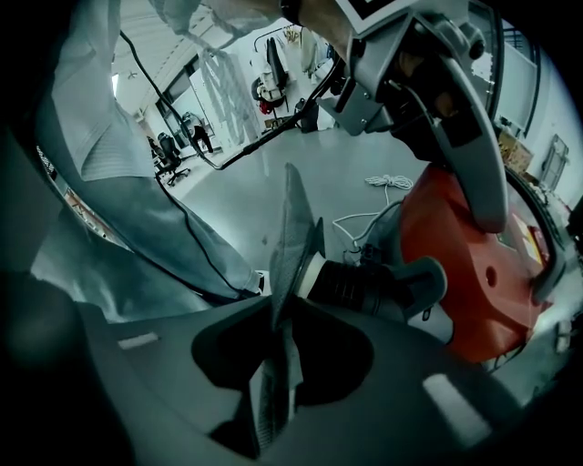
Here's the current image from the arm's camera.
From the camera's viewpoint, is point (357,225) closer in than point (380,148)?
Yes.
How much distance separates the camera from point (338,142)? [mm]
1261 millimeters.
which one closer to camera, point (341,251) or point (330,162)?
Point (341,251).
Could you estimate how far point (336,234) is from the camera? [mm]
604 millimeters.
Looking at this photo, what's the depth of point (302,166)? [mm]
1067 millimeters.
